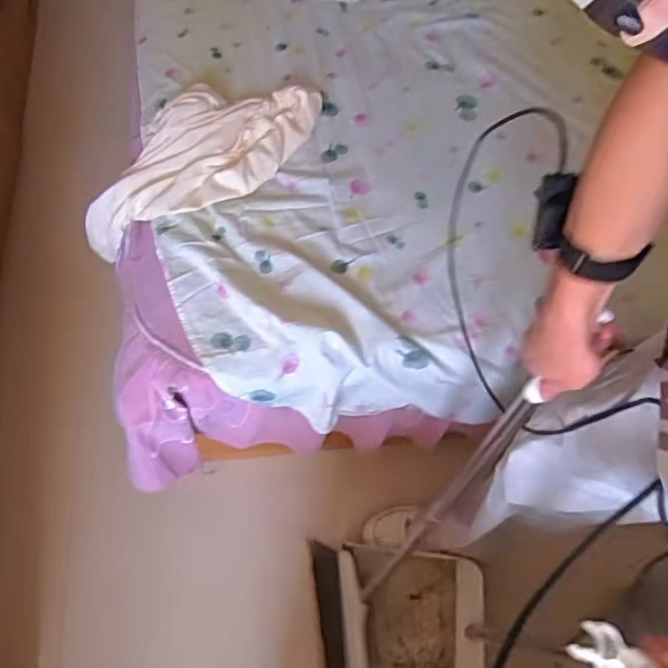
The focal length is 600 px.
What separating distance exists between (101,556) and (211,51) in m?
1.215

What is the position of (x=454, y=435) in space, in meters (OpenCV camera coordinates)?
(0.225, 0.191, 1.253)

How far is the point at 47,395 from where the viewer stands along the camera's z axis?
1470 millimetres

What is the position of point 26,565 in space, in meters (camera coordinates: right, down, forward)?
(-0.706, 0.523, 1.340)

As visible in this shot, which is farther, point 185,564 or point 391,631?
point 185,564

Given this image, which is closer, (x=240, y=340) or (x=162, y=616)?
(x=240, y=340)

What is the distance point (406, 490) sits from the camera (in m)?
1.420

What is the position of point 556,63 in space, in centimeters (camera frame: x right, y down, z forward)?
(44.5, -55.7, 124.3)

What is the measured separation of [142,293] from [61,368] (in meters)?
0.685

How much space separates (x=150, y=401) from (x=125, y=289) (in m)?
0.215

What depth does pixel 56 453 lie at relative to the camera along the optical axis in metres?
1.475

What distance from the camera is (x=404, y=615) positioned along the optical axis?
1169 mm

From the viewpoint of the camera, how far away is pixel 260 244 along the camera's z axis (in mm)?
986

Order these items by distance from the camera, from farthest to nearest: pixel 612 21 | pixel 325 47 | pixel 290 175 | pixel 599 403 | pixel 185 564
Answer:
pixel 185 564, pixel 325 47, pixel 290 175, pixel 599 403, pixel 612 21

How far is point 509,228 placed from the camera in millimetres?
1046

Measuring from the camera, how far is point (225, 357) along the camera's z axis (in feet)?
2.958

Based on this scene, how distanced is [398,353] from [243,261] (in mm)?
286

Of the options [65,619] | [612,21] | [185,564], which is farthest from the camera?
[185,564]

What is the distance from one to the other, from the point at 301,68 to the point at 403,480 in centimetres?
92.2

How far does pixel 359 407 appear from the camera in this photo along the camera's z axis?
3.288ft

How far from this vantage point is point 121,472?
156.3 cm

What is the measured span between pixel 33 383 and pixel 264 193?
0.839m

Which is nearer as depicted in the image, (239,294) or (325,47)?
(239,294)
